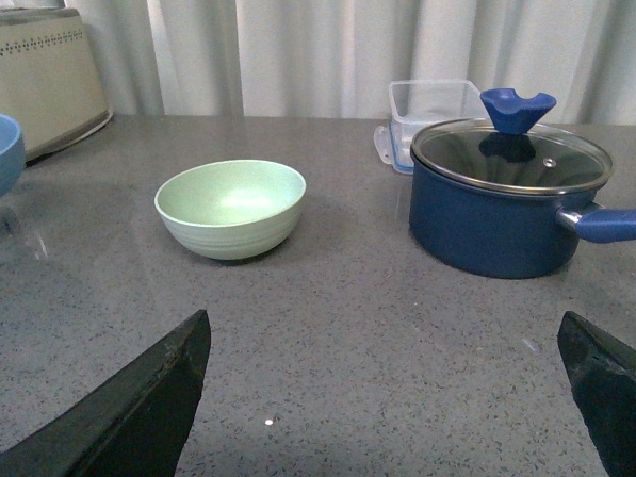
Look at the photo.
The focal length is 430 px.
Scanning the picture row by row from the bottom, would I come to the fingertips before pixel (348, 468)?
no
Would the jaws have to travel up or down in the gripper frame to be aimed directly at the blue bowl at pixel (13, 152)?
down
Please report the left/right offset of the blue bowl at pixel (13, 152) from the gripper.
left 11.6 inches
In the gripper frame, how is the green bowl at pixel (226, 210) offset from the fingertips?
left 5.1 inches, down 5.5 inches, forward 12.6 inches
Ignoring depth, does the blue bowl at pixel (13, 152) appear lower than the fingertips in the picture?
no
